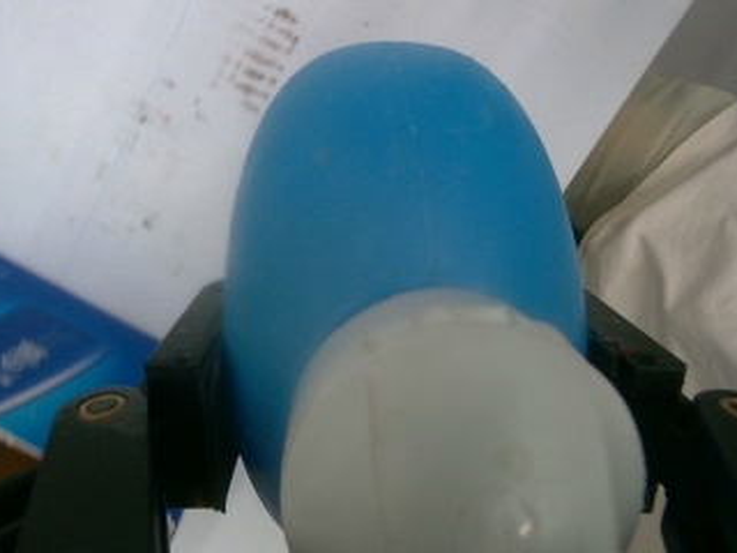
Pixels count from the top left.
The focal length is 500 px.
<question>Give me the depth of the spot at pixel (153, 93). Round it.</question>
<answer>~14 inches</answer>
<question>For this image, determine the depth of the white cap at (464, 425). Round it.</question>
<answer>~2 inches</answer>
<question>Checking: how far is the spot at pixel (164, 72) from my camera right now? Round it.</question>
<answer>~14 inches</answer>
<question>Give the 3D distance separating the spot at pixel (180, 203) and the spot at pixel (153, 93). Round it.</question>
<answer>~3 inches</answer>
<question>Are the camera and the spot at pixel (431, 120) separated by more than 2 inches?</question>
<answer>yes</answer>
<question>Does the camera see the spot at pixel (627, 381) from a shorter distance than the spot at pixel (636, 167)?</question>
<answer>yes</answer>
